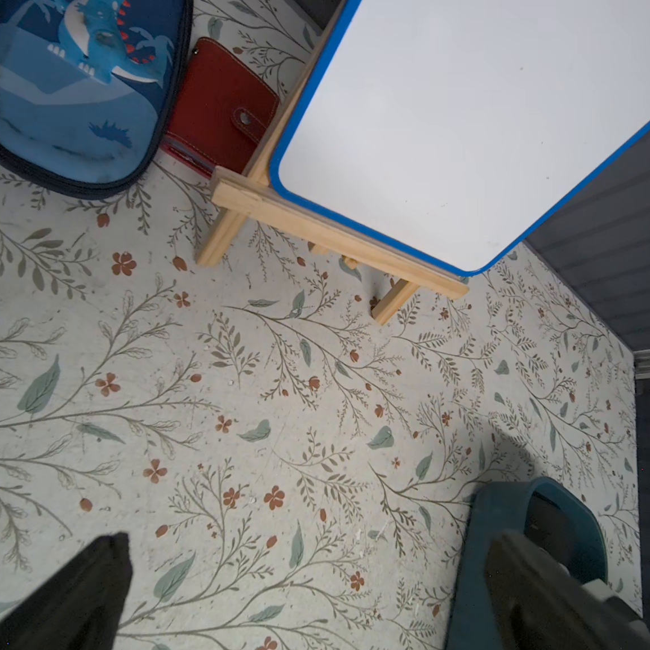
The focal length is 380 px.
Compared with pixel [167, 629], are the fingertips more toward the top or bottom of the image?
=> Top
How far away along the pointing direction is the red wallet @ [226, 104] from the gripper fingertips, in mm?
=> 299 millimeters
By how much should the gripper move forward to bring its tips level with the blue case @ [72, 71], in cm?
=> 22.1 centimeters
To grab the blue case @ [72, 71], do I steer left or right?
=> Left
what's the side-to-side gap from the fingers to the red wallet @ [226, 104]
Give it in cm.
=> Left: 6.3 centimeters
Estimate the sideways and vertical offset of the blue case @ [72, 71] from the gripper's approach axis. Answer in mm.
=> Left: 145 millimeters; up: 120 millimeters
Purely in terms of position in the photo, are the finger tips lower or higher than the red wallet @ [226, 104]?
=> Lower
